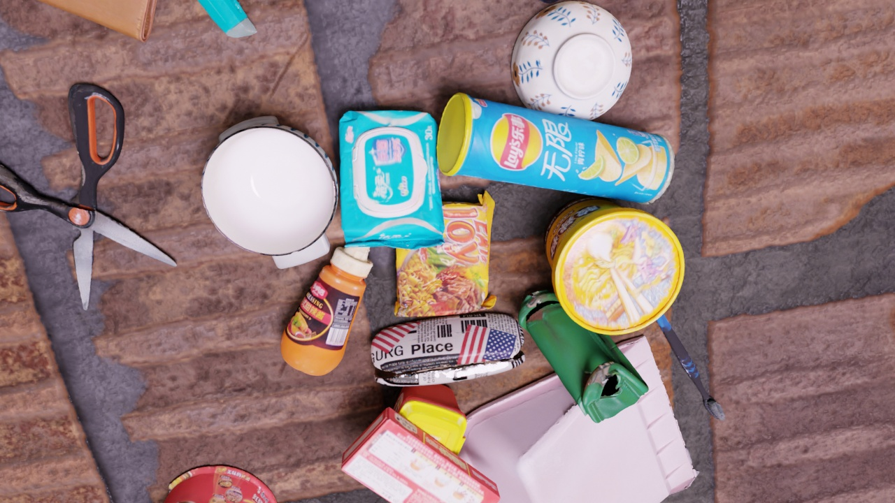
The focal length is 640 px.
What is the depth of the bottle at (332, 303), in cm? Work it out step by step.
Edge pixels: (345, 247), (304, 373)
Real size parallel to the image plane ≈ 13.6 cm
Size in pixels = √((345 − 304)² + (373 − 247)²) = 133 px
Depth = focal length × real size / size in pixels = 640 × 13.6 / 133 = 65.4 cm
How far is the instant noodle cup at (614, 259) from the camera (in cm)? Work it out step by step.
Edge pixels: (546, 256), (684, 257)
Real size parallel to the image plane ≈ 13.5 cm
Size in pixels = √((684 − 546)² + (257 − 256)²) = 138 px
Depth = focal length × real size / size in pixels = 640 × 13.5 / 138 = 62.6 cm
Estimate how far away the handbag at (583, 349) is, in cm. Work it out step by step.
Edge pixels: (535, 291), (623, 409)
Real size parallel to the image plane ≈ 14.8 cm
Size in pixels = √((623 − 535)² + (409 − 291)²) = 147 px
Depth = focal length × real size / size in pixels = 640 × 14.8 / 147 = 64.4 cm
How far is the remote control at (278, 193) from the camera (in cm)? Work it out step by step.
Edge pixels: (275, 117), (275, 265)
Real size parallel to the image plane ≈ 14.5 cm
Size in pixels = 265 − 117 = 148 px
Depth = focal length × real size / size in pixels = 640 × 14.5 / 148 = 62.7 cm
